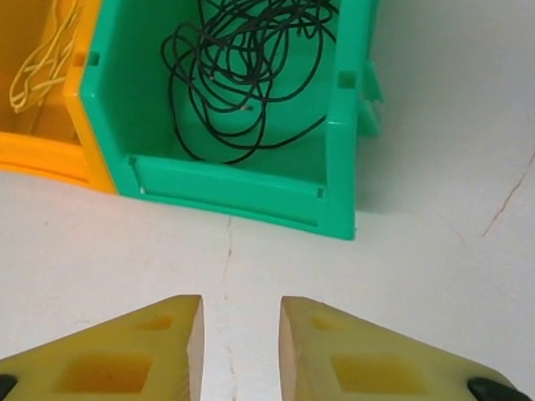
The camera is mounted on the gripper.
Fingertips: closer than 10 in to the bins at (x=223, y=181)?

Yes

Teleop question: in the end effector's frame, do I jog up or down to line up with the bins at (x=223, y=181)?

Down

